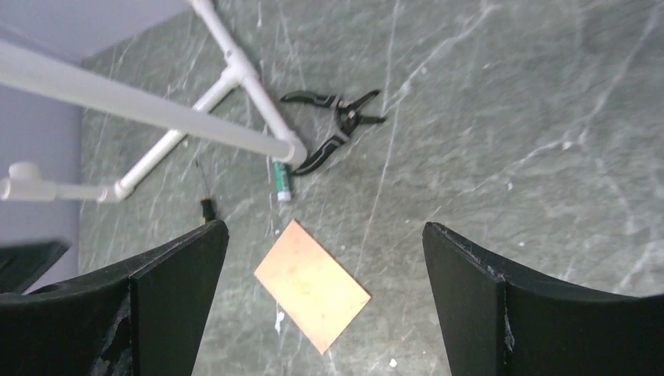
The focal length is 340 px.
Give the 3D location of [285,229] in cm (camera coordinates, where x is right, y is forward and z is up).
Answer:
(-8.1, 52.0, -6.6)

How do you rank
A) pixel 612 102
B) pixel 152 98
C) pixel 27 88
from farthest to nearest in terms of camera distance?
pixel 612 102
pixel 152 98
pixel 27 88

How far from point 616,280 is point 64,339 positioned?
0.454 meters

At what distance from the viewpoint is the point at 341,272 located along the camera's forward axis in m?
0.475

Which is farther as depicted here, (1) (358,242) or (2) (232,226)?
(2) (232,226)

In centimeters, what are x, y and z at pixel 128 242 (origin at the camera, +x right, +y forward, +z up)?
(-41.4, 66.5, -11.0)

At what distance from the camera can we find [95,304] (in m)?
0.070

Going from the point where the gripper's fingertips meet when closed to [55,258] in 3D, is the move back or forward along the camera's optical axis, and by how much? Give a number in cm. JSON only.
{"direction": "forward", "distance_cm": 14.8}

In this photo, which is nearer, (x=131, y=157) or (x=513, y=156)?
(x=513, y=156)

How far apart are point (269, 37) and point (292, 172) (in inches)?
9.54

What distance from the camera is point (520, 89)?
0.408 metres

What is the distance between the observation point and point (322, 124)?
1.686ft

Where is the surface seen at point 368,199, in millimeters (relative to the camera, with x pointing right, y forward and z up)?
(42, 472, -18)

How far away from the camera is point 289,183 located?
0.526 metres

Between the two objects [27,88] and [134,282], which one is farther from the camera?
[27,88]

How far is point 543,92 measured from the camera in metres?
0.397

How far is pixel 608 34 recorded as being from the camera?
37.7 centimetres

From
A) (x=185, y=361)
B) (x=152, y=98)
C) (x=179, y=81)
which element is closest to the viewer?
(x=185, y=361)

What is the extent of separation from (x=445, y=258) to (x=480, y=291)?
29 millimetres

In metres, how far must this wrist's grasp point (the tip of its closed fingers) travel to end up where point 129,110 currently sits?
0.218

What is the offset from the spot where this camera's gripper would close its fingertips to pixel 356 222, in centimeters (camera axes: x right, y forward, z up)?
(3.1, 32.6, -3.1)

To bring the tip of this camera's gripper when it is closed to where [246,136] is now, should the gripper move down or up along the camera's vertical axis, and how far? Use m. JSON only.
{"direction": "up", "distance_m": 0.076}

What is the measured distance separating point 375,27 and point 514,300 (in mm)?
494

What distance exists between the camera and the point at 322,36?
1.738 ft

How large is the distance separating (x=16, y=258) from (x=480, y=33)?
0.540 m

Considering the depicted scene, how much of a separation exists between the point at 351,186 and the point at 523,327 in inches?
16.37

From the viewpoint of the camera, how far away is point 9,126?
669 millimetres
